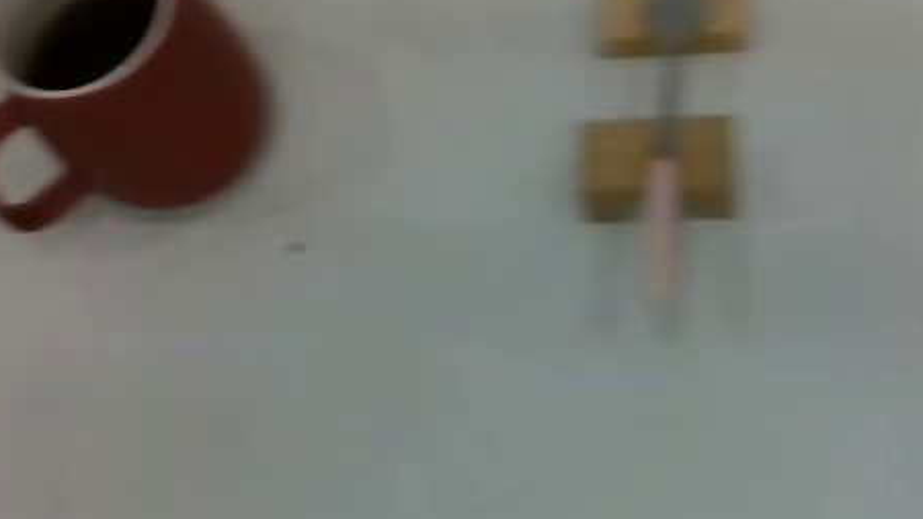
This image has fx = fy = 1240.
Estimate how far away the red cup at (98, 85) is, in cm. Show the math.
Physical size ≈ 10.7 cm
Edge pixels: (3, 85), (263, 85)
Size in pixels = 263 - 3 = 260 px
Depth = focal length * physical size / size in pixels = 1240 * 10.7 / 260 = 51.0 cm
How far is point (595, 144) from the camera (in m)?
0.506
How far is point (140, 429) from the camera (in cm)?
52.5
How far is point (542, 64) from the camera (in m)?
0.555
